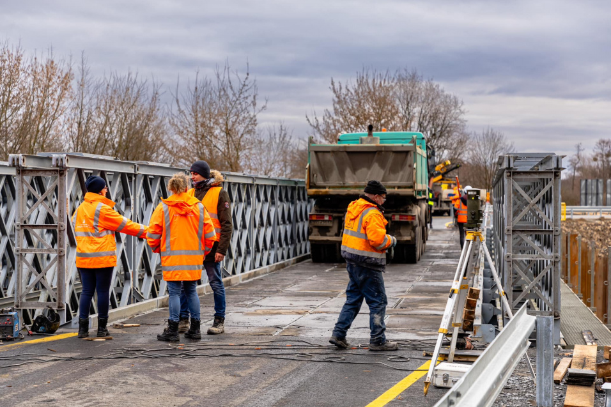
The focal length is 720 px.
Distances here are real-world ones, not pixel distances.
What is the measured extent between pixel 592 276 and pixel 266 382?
7599 mm

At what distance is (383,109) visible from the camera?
146 ft

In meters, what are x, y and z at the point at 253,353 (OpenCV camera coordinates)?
(-0.55, 1.57, 7.57)

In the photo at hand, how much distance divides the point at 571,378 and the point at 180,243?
14.0ft

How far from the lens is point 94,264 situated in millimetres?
8211

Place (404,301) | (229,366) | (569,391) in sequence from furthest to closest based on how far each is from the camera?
1. (404,301)
2. (229,366)
3. (569,391)

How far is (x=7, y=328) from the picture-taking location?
8.37 metres

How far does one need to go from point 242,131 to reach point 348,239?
23772 mm

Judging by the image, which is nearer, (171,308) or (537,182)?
(171,308)

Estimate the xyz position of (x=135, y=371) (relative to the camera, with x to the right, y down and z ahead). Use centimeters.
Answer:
(-158, 157, 674)

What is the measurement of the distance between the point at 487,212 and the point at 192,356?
18.0 m

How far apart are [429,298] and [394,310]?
147cm

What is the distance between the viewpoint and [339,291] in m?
13.1

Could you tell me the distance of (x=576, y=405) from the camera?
5.46 meters

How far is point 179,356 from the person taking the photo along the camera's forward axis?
24.3 ft

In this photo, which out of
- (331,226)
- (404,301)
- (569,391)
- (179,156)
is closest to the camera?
(569,391)

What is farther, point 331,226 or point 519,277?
point 331,226

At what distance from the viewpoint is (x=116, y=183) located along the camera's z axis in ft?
32.6

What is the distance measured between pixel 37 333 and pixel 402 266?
10883 millimetres

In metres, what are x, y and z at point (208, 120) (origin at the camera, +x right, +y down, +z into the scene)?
(-4.19, -3.57, 31.06)

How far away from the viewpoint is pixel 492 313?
871cm

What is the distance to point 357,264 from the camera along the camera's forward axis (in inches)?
303

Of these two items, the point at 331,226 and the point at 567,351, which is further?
the point at 331,226
